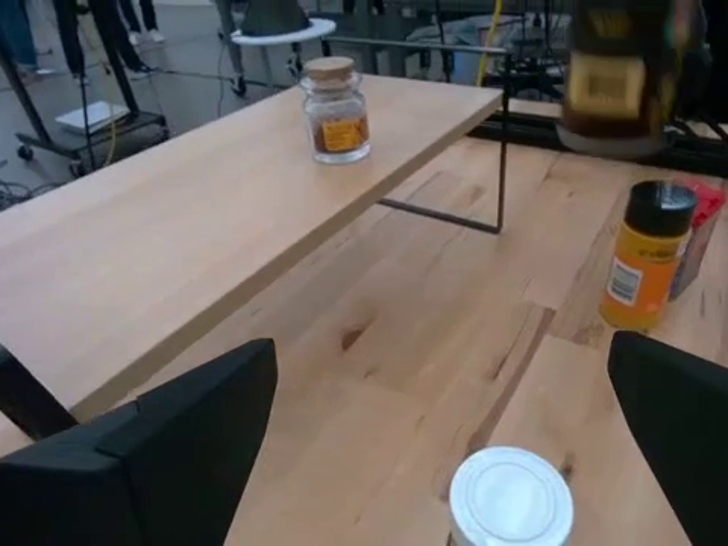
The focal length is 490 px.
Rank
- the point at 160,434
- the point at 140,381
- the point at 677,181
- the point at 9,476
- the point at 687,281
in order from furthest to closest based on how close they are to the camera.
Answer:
1. the point at 677,181
2. the point at 687,281
3. the point at 140,381
4. the point at 160,434
5. the point at 9,476

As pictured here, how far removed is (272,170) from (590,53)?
0.672 ft

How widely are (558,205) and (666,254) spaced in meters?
0.222

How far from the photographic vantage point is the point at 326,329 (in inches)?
16.42

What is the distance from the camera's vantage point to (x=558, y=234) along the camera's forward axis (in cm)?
49.5

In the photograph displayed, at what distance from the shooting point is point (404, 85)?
460 millimetres

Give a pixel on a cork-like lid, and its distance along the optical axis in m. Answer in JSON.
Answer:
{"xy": [331, 69], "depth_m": 0.300}

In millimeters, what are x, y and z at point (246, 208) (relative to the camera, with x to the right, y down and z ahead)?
(-68, -37, 292)

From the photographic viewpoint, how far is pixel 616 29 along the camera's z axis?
7.42 inches

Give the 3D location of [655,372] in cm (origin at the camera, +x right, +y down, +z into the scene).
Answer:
(5.3, 1.8, 8.6)

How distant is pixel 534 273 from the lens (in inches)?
17.64

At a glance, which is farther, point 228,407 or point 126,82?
point 126,82

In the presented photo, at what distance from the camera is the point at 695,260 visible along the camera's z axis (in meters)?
0.391

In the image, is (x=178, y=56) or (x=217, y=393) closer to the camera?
(x=217, y=393)

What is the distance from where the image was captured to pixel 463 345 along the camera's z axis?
15.14 inches

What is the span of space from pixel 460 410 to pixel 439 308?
109 millimetres

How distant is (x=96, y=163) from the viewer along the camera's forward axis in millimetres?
2521

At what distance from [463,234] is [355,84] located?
245mm
